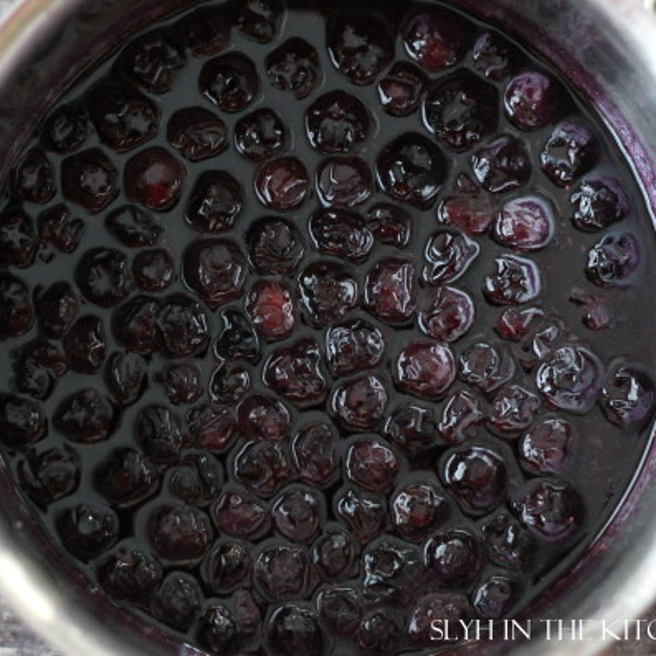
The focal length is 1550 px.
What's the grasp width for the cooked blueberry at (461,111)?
Roughly 0.015 m
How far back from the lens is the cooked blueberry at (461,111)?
Roughly 0.311 m
